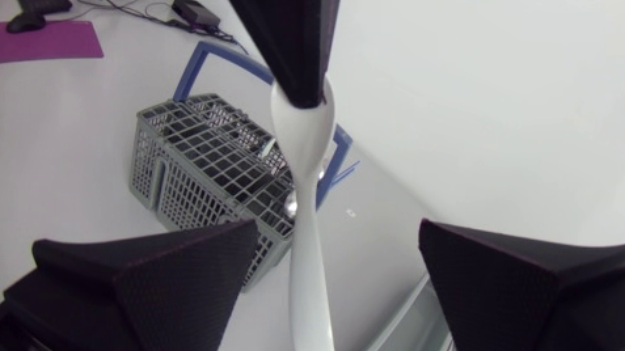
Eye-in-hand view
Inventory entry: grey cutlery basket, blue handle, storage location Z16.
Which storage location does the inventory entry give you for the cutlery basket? The entry gives its storage location as Z16.
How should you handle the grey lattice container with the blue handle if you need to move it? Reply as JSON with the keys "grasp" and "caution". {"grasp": "lift it by the blue handle", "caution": "keep it upright so the contents don't fall out"}
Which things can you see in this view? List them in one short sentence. I can see a white spoon, a grey basket with a blue handle and shiny cutlery in it, a purple mat, some black cables and part of a grey container.
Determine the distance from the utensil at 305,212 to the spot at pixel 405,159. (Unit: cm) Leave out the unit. 71.3
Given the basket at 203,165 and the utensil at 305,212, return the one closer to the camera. utensil
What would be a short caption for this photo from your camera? Gripper above a cutlery sorting task
